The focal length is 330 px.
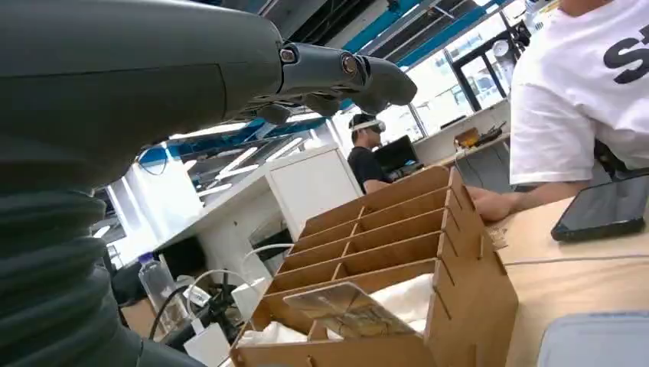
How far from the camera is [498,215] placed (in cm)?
50.5

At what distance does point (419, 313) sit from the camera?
0.204 meters

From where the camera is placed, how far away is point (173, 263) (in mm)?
950

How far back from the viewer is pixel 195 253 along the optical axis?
0.997 m
